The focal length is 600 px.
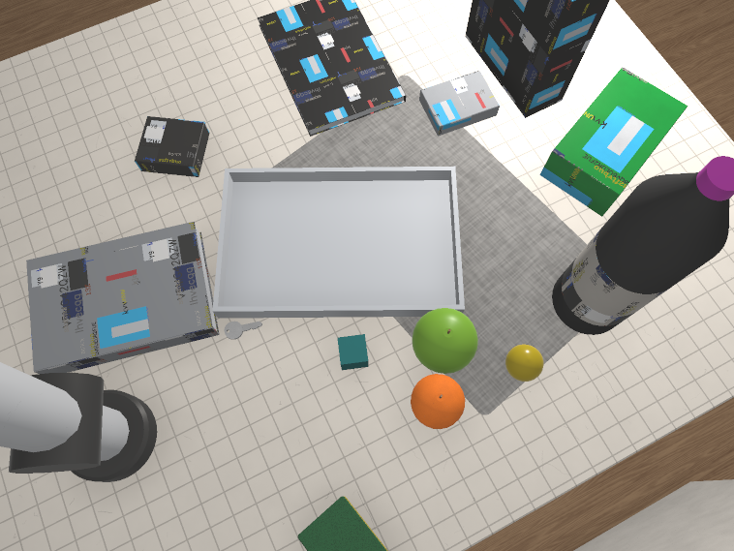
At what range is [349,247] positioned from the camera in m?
0.77

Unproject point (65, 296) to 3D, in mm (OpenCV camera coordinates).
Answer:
(-360, 25, 717)

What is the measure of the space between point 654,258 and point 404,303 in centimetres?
30.6

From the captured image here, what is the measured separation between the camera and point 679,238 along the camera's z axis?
19.54 inches

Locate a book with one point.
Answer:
(330, 61)

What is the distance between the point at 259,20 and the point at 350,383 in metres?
0.55

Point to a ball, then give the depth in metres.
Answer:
(524, 362), 0.677 metres

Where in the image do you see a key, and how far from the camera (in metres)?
(239, 328), 0.732 metres

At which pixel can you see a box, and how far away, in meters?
(458, 103), 0.819 meters

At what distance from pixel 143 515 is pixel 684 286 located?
2.278ft

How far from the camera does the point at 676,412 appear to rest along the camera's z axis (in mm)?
698

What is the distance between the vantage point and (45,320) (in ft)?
2.32

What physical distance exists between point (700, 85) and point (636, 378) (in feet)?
4.54

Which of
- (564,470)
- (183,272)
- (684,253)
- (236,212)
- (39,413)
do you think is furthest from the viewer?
(236,212)

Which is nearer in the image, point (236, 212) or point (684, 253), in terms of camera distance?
point (684, 253)

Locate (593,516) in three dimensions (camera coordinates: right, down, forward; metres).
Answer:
(0.503, 0.536, 1.341)

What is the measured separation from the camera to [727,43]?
1789 mm

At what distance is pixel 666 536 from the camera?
107.4 centimetres

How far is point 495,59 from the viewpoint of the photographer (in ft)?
2.75

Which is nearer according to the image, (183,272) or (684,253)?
(684,253)

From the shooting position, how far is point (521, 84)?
807 millimetres
